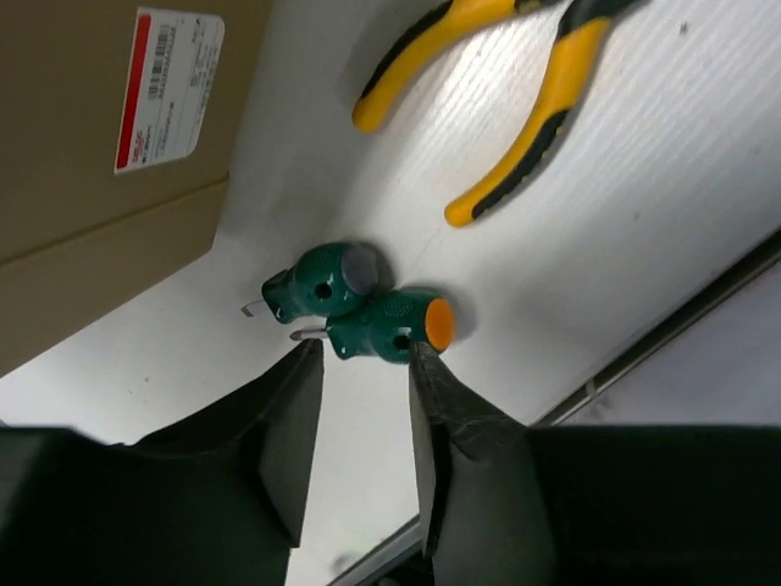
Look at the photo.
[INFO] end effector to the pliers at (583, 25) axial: 3.1 inches
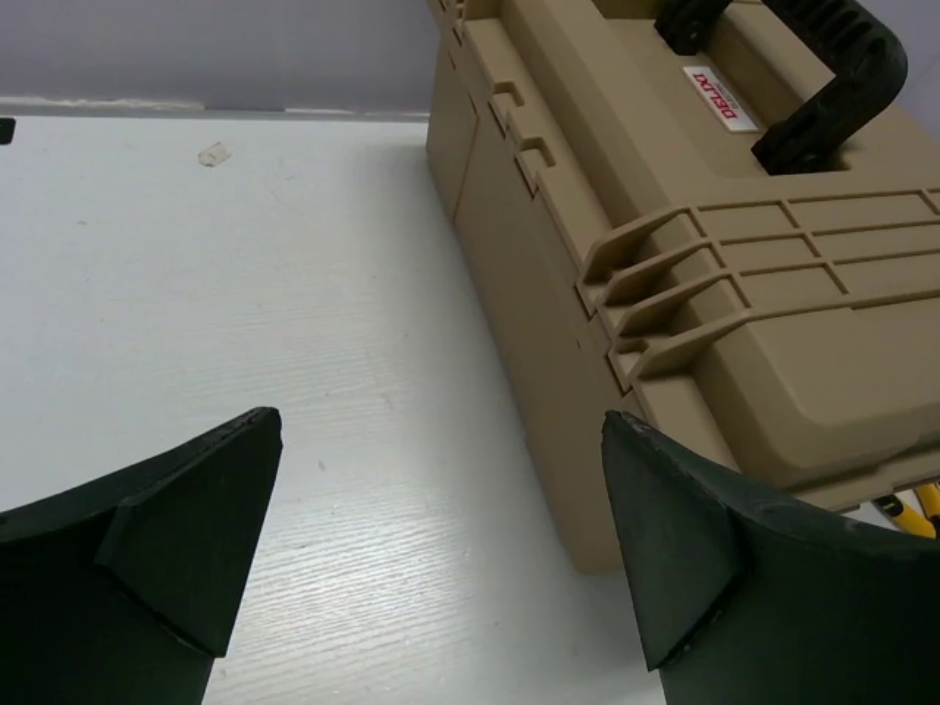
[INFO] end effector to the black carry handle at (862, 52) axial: 7.8 inches
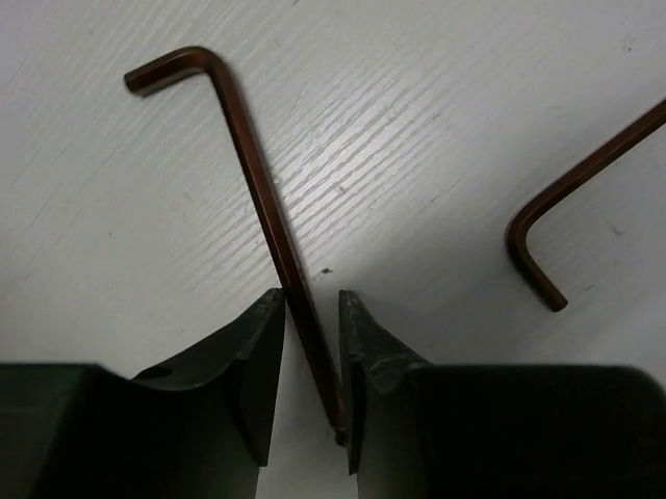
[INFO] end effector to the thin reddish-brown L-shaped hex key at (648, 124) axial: 1.2 inches
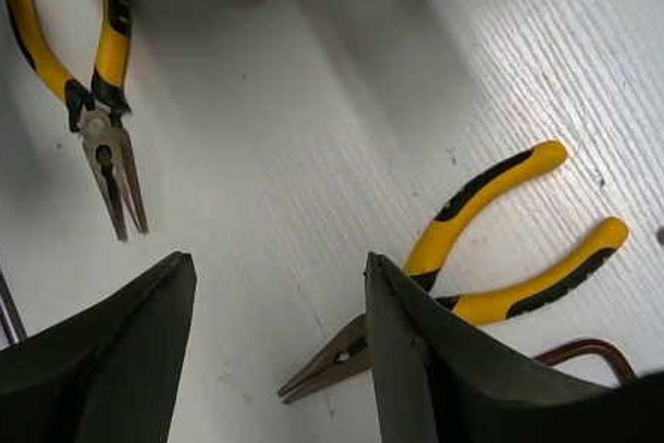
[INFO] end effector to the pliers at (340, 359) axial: 1.3 inches
